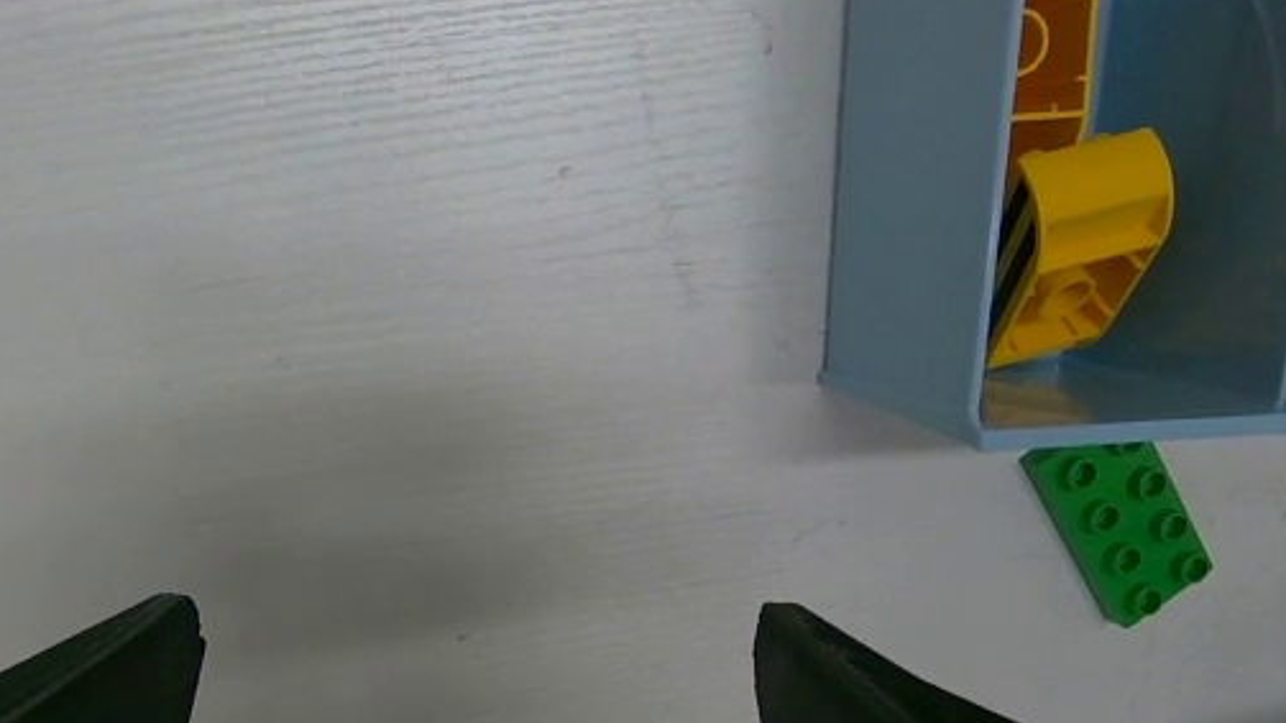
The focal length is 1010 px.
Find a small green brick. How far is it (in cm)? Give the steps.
Location: (1121, 514)
Edge pixels: (1069, 546), (1174, 488)
Span in pixels = √((1174 − 1069)² + (546 − 488)²) = 120 px
Real span ≈ 3.4 cm
Depth = focal length × real span ÷ span in pixels = 1010 × 3.4 ÷ 120 = 28.6 cm
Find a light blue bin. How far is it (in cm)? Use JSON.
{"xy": [1223, 39], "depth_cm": 21.9}
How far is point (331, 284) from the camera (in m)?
0.25
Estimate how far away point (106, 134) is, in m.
0.23
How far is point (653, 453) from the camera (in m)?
0.27
